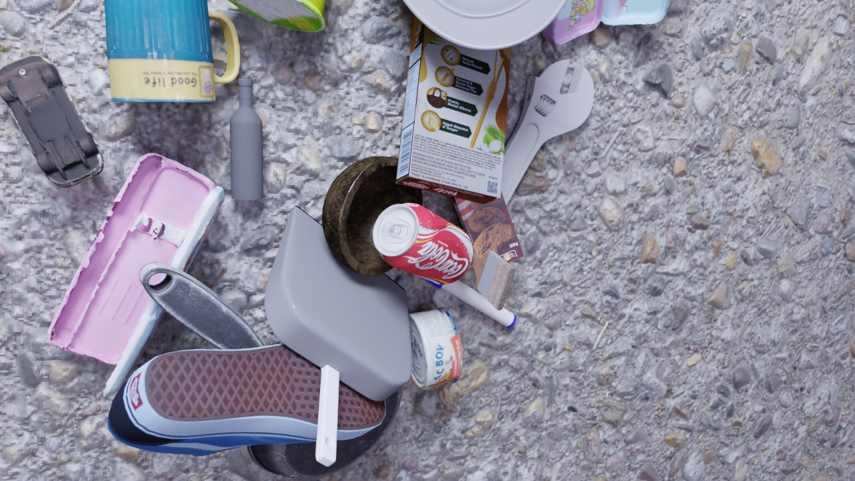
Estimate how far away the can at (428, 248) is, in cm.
61.3
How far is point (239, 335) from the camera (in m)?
0.567
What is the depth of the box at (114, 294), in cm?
54.0
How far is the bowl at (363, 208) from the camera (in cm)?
62.3
